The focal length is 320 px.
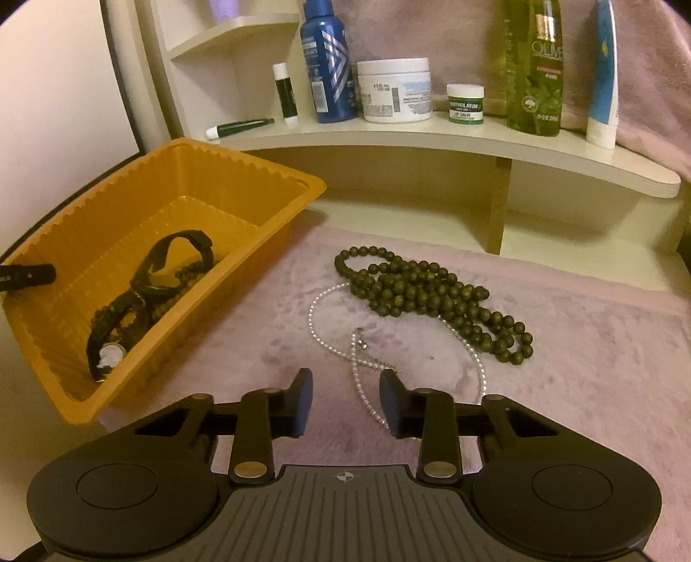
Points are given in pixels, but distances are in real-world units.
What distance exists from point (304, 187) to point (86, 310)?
0.777 ft

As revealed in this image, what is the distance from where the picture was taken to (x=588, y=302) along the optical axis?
0.618ft

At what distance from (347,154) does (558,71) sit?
0.251 meters

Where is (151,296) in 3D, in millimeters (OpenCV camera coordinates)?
(-142, -3, 207)

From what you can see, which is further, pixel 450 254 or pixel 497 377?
pixel 450 254

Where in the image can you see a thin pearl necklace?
[311,319]

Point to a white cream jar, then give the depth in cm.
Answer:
(394, 89), 21.3 cm

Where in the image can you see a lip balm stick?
(285, 89)

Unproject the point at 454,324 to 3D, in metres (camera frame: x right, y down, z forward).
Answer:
(0.069, 0.015, 0.192)

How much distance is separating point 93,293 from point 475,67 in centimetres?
40.9

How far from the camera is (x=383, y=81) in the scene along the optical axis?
0.211 meters

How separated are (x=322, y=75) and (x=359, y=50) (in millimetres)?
49

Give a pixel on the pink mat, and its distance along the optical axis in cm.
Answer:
(583, 367), 15.3 cm

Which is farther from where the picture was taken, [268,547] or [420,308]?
[420,308]

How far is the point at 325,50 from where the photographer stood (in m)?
0.218

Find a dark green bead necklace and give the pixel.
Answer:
[423, 294]

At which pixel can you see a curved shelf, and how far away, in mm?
[432, 132], 205 mm

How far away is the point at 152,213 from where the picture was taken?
310 mm

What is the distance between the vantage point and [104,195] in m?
0.246

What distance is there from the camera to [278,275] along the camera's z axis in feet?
0.871

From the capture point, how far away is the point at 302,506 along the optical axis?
0.153ft

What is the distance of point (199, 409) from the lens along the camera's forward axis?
0.255 feet

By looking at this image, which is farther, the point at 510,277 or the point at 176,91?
the point at 176,91
